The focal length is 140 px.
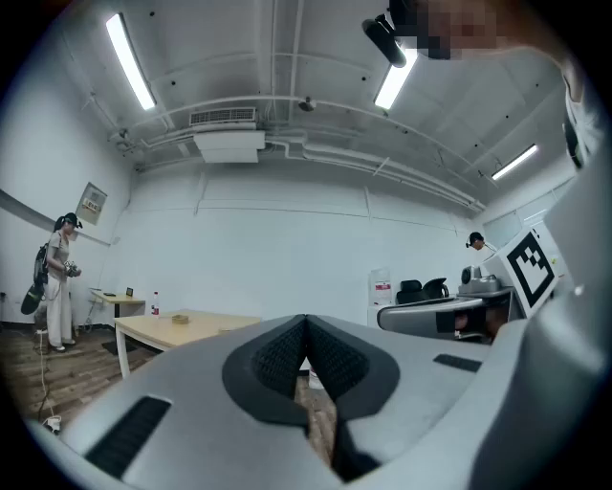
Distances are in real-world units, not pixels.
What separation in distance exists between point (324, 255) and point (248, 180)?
1.663 metres

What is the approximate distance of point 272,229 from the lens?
1.920 meters

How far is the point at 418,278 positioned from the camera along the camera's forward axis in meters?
2.046

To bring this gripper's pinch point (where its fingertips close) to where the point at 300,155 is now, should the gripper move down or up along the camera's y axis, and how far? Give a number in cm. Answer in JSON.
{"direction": "up", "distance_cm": 131.6}

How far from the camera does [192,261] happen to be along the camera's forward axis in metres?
1.634

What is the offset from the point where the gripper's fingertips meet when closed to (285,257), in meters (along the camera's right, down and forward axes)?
(-0.260, 0.121, 1.729)

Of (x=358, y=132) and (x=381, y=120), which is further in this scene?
(x=381, y=120)

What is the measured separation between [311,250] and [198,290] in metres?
1.570

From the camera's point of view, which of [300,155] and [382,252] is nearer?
[300,155]

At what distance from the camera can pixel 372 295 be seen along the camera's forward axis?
1.755 meters

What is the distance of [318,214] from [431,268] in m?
2.312

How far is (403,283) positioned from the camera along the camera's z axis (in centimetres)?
193.2

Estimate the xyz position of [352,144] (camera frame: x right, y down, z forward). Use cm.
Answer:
(77.6, -163.3, 203.7)

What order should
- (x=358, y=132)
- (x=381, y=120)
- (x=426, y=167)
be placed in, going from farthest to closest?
1. (x=426, y=167)
2. (x=381, y=120)
3. (x=358, y=132)

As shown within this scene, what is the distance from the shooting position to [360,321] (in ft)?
5.724

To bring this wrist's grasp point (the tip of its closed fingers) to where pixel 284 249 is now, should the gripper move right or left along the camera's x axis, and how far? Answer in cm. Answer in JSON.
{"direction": "left", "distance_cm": 27.6}

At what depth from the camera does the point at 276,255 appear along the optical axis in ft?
6.015

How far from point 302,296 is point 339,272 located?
588 millimetres

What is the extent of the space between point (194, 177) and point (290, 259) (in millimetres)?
2149

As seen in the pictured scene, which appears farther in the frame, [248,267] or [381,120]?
[381,120]

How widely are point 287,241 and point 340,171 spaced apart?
1637 mm

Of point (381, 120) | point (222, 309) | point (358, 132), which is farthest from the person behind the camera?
point (381, 120)

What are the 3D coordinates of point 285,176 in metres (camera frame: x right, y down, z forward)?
(-0.320, -1.107, 2.218)

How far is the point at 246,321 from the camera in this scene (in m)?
1.321

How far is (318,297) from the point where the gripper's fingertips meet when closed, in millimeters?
1773

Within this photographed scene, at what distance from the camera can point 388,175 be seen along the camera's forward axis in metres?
2.058

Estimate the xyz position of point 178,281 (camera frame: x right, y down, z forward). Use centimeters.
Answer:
(-168.6, 50.0, 153.0)
